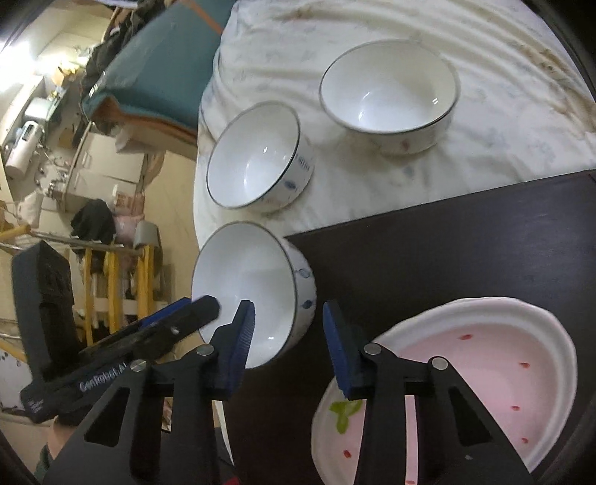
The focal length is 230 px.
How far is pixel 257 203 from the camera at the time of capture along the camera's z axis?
18.1cm

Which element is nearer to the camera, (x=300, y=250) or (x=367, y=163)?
(x=367, y=163)

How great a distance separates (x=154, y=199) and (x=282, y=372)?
190.2cm

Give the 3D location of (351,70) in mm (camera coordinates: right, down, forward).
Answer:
(55, -158, 153)

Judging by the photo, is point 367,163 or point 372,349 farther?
point 367,163

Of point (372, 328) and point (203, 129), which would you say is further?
point (203, 129)

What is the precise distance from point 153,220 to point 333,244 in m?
1.785

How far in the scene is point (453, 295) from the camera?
0.129 meters

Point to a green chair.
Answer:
(156, 67)

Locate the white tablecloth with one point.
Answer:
(503, 149)

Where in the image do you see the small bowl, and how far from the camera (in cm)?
(257, 156), 24.6 cm

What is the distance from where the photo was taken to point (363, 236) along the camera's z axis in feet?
0.574

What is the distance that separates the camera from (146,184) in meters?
1.850

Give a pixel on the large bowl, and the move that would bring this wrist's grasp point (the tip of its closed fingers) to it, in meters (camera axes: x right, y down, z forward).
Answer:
(389, 93), offset (0.097, -0.188, 0.041)

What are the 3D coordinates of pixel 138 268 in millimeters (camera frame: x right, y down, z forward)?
(-971, 124, 1243)

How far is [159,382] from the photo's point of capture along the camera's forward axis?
0.202ft

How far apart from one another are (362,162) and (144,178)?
2.420 m

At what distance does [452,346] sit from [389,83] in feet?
0.743

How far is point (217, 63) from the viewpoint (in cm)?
33.7

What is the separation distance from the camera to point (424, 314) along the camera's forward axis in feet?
0.338

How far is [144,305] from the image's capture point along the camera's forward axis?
114.3cm

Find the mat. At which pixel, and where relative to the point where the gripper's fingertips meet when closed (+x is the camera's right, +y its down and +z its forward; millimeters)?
(447, 242), offset (112, -41, 7)
